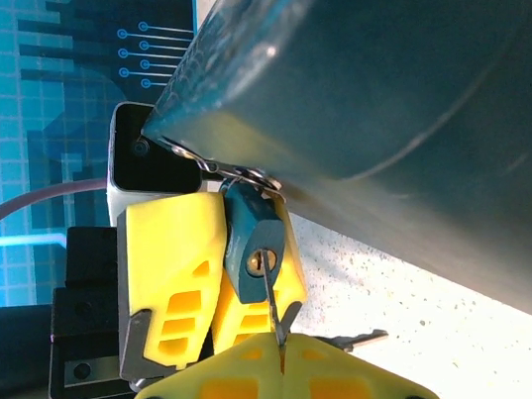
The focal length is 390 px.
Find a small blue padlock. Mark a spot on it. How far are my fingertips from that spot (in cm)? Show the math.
Where the fingertips would meet: at (283, 353), depth ≈ 9.3 cm
Small blue padlock: at (255, 226), depth ≈ 9.5 cm
Ahead = object depth − fingertip depth = 9.5 − 9.3 = 0.2 cm
Right of the fingertips ≈ -0.7 cm
Down from the fingertips ≈ -3.1 cm
Distance = √(ahead² + right² + down²) = √(0.2² + (-0.7)² + (-3.1)²) = 3.2 cm
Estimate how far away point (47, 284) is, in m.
0.690
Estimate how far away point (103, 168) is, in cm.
72.5
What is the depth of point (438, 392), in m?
0.183
